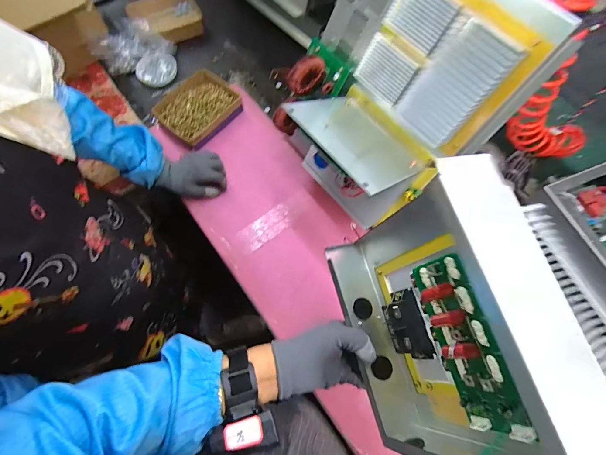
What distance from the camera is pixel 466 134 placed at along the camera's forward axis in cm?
50.1

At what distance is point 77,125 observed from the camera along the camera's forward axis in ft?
1.698

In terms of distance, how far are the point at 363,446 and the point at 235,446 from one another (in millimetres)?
315

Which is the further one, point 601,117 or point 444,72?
point 601,117

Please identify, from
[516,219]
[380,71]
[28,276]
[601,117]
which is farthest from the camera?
[601,117]

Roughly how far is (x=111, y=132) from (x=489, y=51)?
589mm

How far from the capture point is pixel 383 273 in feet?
1.382

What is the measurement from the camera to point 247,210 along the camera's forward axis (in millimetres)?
696

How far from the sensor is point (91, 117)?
1.751ft

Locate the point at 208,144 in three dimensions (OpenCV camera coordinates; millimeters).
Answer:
(-222, -194, 758)

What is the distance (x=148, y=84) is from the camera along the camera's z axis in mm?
818

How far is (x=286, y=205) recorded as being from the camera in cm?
70.2

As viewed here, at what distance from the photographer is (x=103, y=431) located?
0.908 ft

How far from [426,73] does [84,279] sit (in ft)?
1.890

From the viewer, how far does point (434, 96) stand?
457 mm

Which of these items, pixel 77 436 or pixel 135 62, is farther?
pixel 135 62

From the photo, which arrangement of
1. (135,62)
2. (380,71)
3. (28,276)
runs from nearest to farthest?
1. (28,276)
2. (380,71)
3. (135,62)

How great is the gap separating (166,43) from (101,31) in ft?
0.479

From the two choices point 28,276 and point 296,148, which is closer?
point 28,276

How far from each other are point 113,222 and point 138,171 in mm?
116

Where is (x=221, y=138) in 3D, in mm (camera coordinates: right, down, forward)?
(-194, -212, 772)

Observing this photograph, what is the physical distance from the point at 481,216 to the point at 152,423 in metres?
0.333

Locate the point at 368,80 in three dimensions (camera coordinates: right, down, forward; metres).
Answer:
(0.107, -0.240, 0.529)
